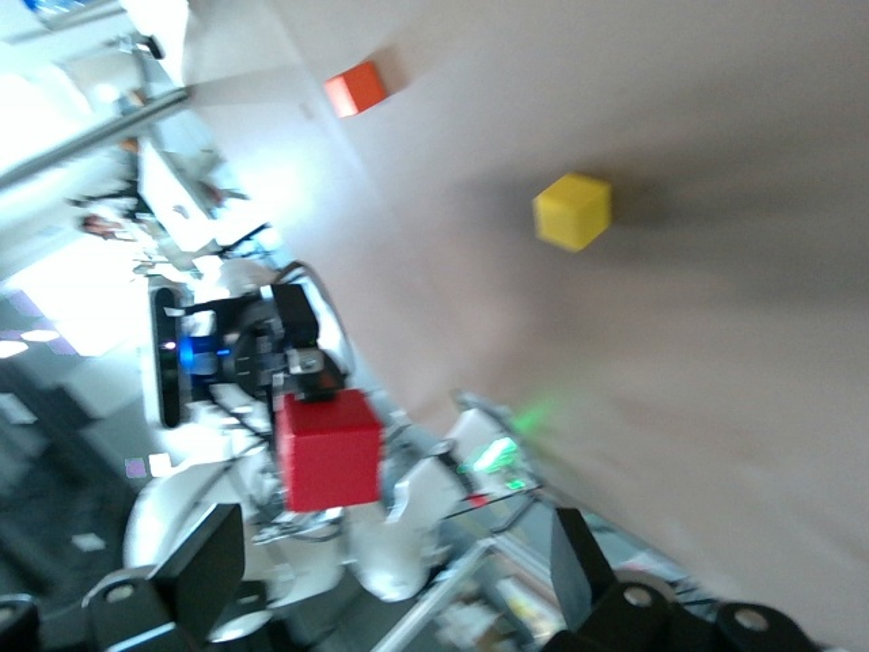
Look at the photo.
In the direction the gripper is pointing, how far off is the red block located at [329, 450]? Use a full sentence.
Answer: For the fingertips to be even with the red block located at [329, 450], the arm must advance 138 millimetres.
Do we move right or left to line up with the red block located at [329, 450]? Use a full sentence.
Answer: To grasp the red block located at [329, 450], the jaws have to slide left.
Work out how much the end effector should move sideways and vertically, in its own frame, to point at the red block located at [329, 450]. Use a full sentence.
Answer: The sideways and vertical offset from the gripper's axis to the red block located at [329, 450] is 51 millimetres to the left and 27 millimetres down.
